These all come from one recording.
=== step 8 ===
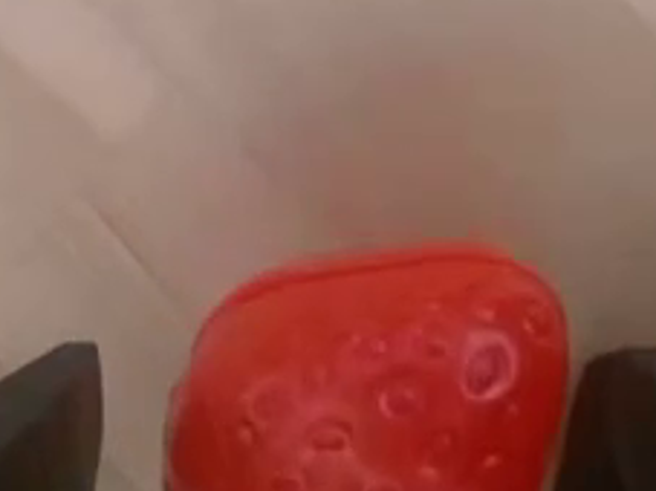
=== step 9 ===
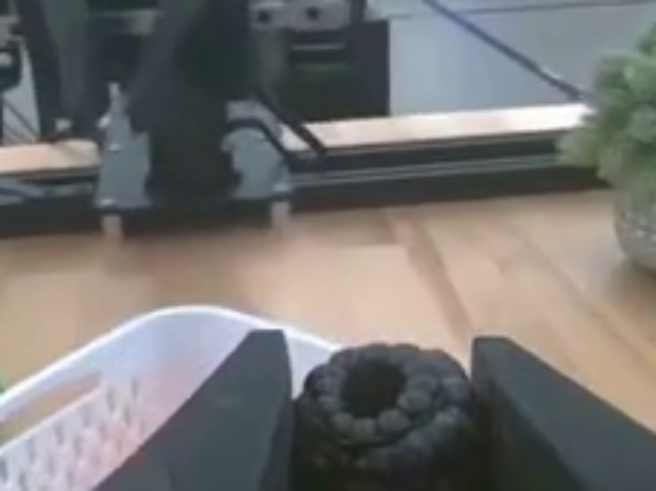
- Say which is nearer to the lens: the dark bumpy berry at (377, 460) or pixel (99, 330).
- the dark bumpy berry at (377, 460)
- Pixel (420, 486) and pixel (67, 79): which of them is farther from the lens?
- pixel (67, 79)
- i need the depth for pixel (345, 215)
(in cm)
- about 62.4 cm
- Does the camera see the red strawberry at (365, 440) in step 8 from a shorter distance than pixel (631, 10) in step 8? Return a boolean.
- true
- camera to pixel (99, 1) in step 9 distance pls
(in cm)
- about 38.7 cm
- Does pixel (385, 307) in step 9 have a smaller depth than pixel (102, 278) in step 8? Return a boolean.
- false
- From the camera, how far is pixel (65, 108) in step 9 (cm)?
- about 37.4 cm
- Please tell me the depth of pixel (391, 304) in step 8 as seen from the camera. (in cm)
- about 9.9 cm
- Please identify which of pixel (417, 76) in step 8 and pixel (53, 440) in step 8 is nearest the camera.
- pixel (53, 440) in step 8
